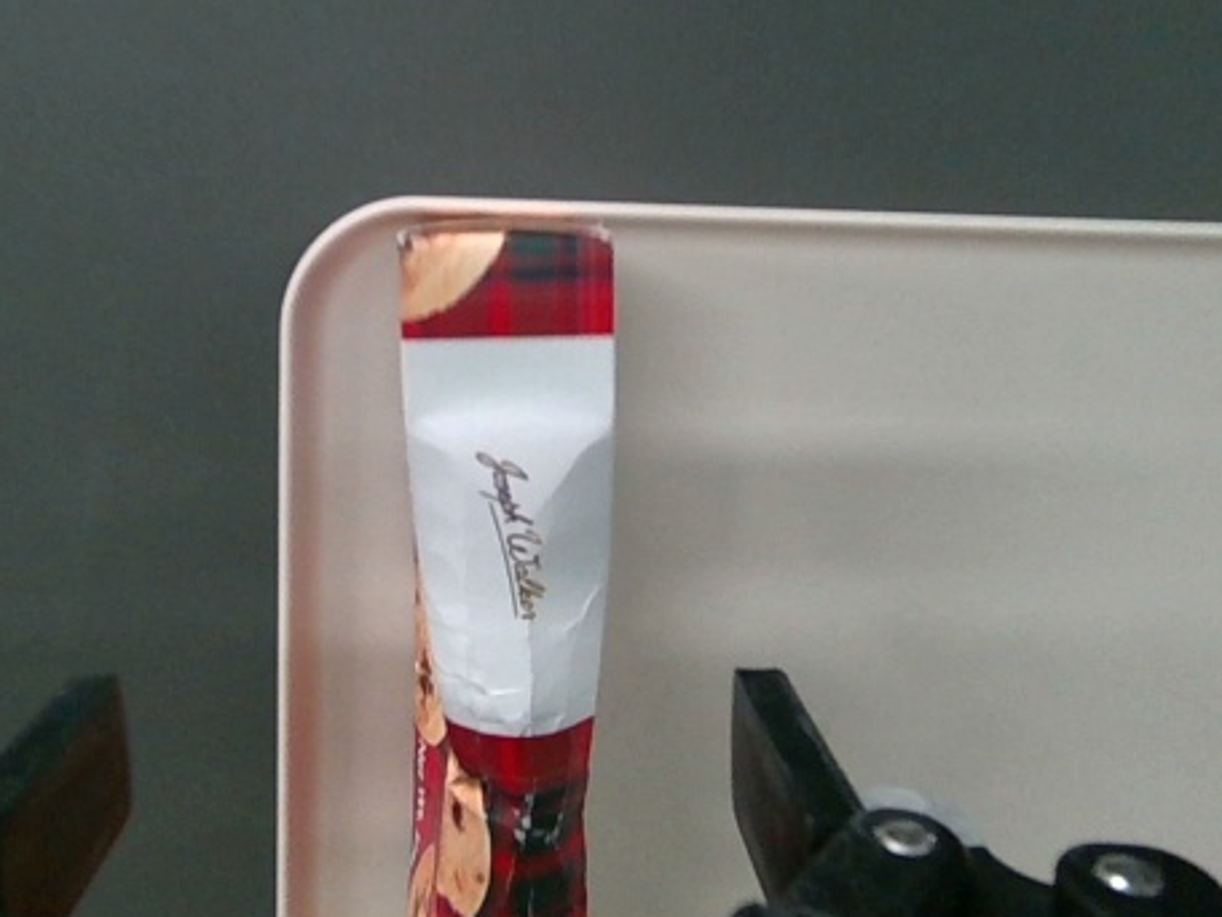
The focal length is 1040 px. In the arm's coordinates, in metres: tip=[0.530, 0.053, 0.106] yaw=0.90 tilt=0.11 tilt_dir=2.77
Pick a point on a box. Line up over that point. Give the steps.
Box: at (513, 489)
Going straight down, the gripper lands at: (438, 610)
Offset right in the picture ≈ 0.014 m
Offset up in the picture ≈ 0.024 m
Picture right, in the arm's axes = (cos(yaw), sin(yaw)) = (cos(0.90), sin(0.90)) = (0.622, 0.783)
Picture up, in the arm's axes = (-sin(yaw), cos(yaw)) = (-0.783, 0.622)
Move = offset right × picture right + offset up × picture up = 0.014 × (0.622, 0.783) + 0.024 × (-0.783, 0.622) = (-0.010, 0.026) m
Goal = tip + move = (0.530, 0.053) + (-0.010, 0.026) = (0.520, 0.079) m
Distance to move = √((-0.010)² + 0.026²) = 0.028 m
Lined up before moving (within 0.02 m)? 0.028 ≥ 0.02, so no
